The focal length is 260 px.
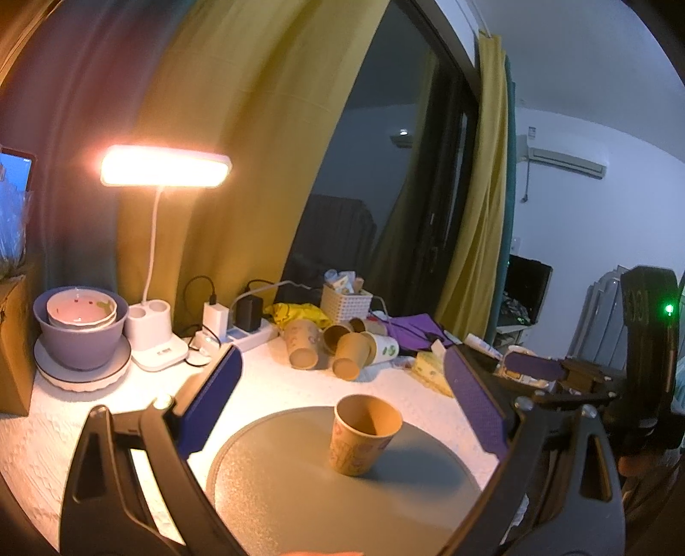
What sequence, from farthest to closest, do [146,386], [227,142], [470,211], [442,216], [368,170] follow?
[442,216], [470,211], [368,170], [227,142], [146,386]

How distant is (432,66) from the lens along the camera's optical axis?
1.113 meters

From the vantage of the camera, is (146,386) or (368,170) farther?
(368,170)

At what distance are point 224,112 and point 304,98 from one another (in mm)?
164

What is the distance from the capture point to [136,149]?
171 mm

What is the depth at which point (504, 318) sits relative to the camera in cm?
139.4

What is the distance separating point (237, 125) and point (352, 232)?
2.295ft

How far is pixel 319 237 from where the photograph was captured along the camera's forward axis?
35.03 inches

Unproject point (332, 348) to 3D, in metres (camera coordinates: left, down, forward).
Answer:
(0.017, 0.156, 0.558)

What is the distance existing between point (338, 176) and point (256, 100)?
0.515 metres

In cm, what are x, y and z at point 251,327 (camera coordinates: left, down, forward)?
(17.9, 10.1, 50.2)

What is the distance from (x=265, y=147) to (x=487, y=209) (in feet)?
3.755

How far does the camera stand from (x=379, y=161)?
3.470 ft

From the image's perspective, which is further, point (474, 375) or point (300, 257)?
point (300, 257)

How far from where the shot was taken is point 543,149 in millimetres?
1641

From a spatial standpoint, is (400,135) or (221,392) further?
(400,135)

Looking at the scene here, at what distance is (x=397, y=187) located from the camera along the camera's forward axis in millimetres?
1240

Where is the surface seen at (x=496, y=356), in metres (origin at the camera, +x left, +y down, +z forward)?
(-0.416, 0.212, 0.588)

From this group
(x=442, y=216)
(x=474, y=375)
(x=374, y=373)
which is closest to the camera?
(x=474, y=375)

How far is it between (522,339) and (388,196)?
4.386ft

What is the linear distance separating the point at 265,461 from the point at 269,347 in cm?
29.7

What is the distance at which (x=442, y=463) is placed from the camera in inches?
10.61

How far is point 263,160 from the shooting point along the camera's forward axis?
0.431m
